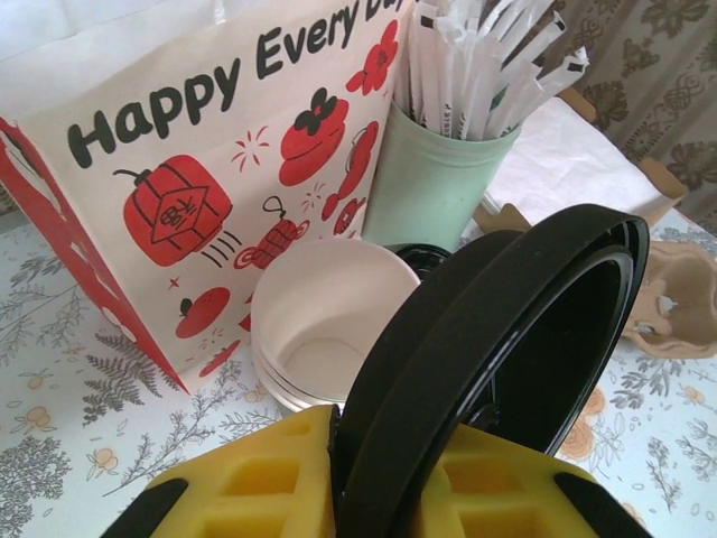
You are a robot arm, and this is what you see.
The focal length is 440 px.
**Question:** Judging from the image, how far is pixel column 671, row 498 from the black lid at column 505, row 336? (Unit: inches) Leave out the unit.
**Answer:** 15.7

**Question:** How far away from the viewer does pixel column 154, row 361 sit? (Unit: inches) Leave out the unit.
**Answer:** 13.0

**Question:** Which one is deeper in the image, pixel column 602, row 432 or the black lid at column 505, row 336?
**Answer:** pixel column 602, row 432

**Question:** What's the camera's distance to pixel column 671, row 498? (Unit: inches) Leave out the unit.
**Answer:** 13.4

**Question:** In this picture, how far from the camera is pixel column 547, row 241? (Unit: inches) Leave out the unit.
**Answer:** 2.7

**Question:** How far apart, point to point, are pixel column 547, row 241 and pixel column 375, row 142? (Unit: inches) Leave out the unit.
**Answer:** 10.5

**Question:** Check the photo: how much farther is pixel column 375, row 142 than pixel column 454, row 476? (Unit: inches) Leave out the unit.
**Answer:** 9.8

